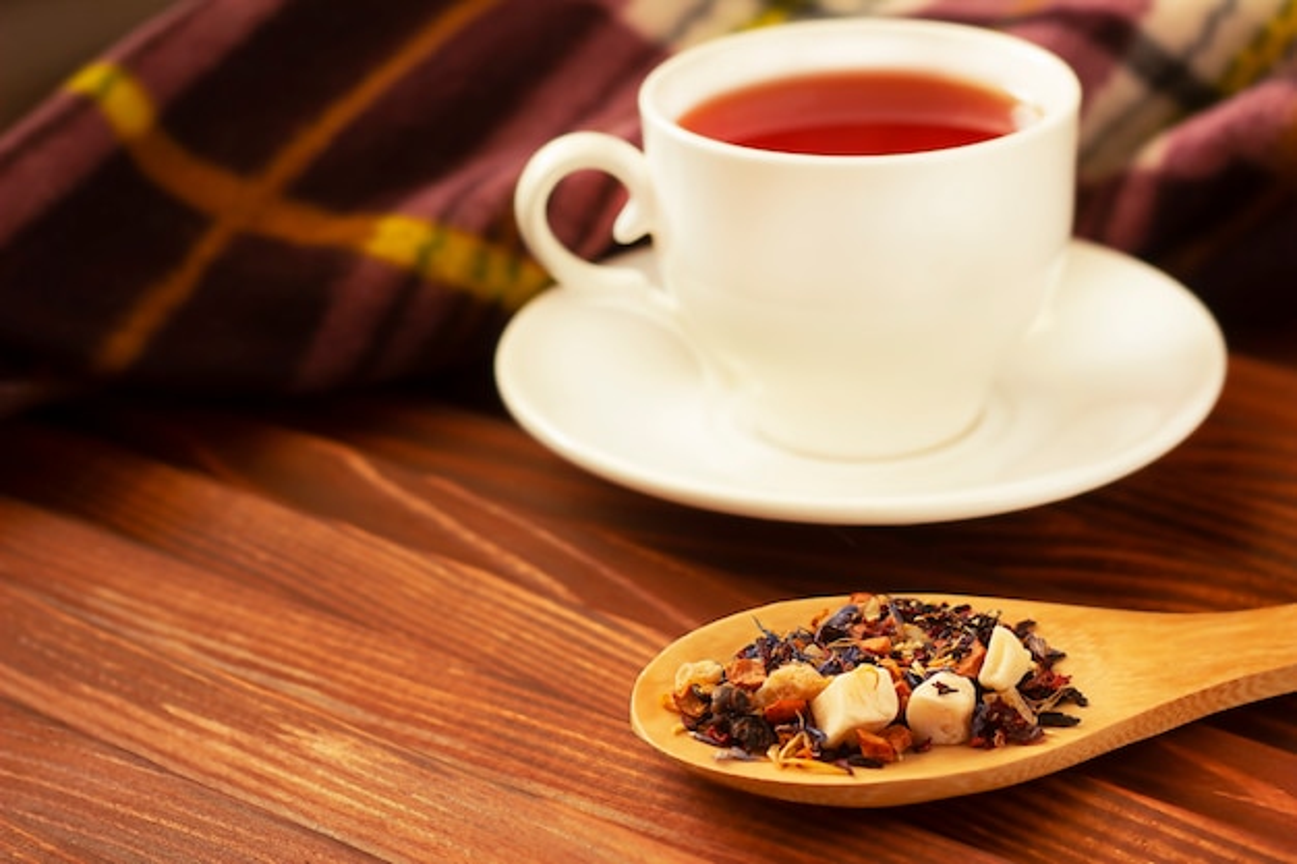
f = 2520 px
Please determine how far apart the white saucer at (1012, 461) and the white cup at (840, 235) are. Answer in millimetres. Number only.
58

Say whether the white saucer sits closer to the lens than the herbal tea blend does.
no

How far from the camera would you say the brewed red tea is, in millimetres? Number only.
507

